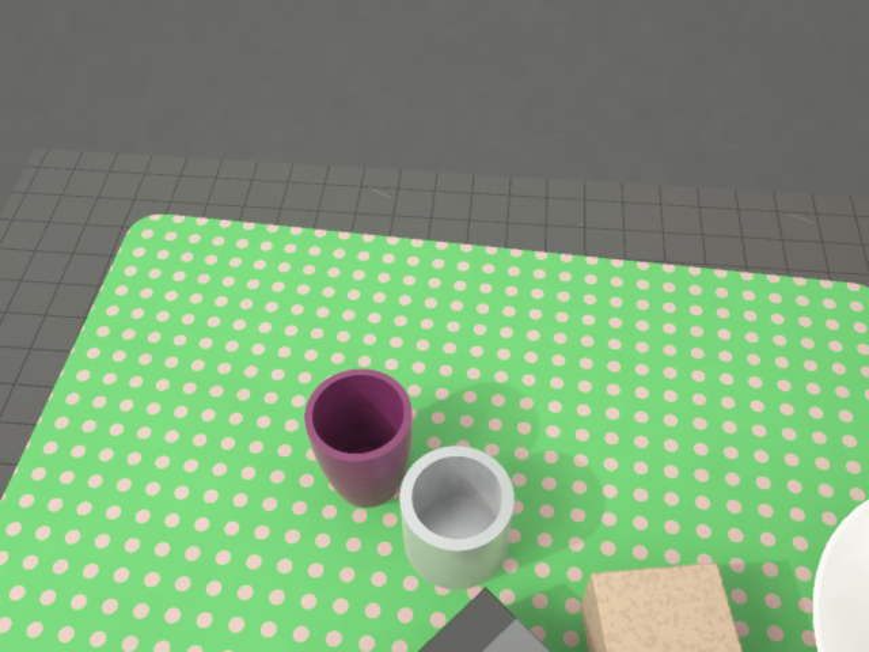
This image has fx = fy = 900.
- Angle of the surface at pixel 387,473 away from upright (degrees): 4 deg
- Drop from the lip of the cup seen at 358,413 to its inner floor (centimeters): 5.4 centimeters
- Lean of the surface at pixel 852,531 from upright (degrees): 33 deg
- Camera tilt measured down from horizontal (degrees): 53 deg
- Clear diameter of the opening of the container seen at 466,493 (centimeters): 3.8 centimeters
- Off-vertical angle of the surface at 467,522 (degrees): 90 deg
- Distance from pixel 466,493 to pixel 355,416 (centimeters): 6.2 centimeters
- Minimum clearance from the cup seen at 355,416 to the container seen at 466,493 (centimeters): 0.6 centimeters
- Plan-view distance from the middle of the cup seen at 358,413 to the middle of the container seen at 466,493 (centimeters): 5.2 centimeters
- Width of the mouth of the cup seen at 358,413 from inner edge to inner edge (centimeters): 3.9 centimeters
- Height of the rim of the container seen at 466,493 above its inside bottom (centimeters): 3.7 centimeters
